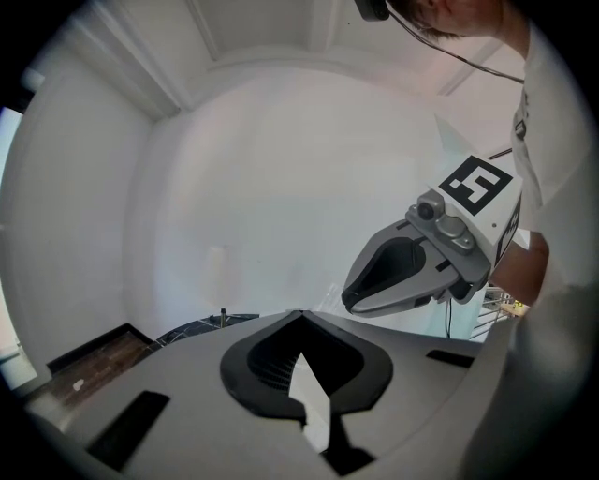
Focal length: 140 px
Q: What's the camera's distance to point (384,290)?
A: roughly 11.0 cm
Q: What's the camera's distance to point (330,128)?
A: roughly 71.5 cm
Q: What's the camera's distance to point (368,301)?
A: roughly 11.3 cm
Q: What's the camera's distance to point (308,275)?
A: roughly 73.4 cm
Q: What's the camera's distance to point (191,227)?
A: roughly 72.5 cm
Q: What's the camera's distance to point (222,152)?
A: roughly 71.8 cm
